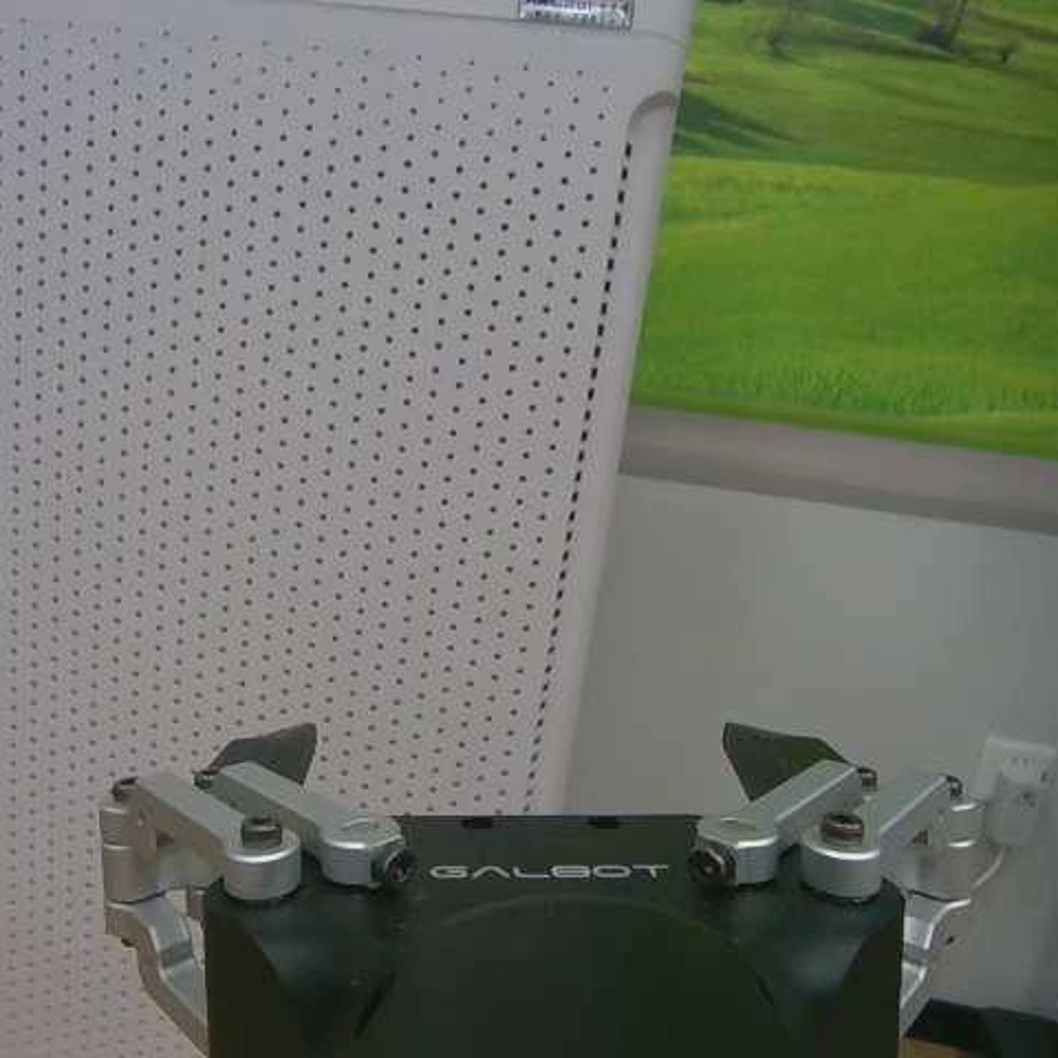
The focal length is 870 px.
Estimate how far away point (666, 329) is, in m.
1.02
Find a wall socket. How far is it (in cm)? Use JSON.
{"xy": [1015, 776], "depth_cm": 104.7}
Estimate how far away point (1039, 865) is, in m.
1.08
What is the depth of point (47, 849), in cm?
71.1
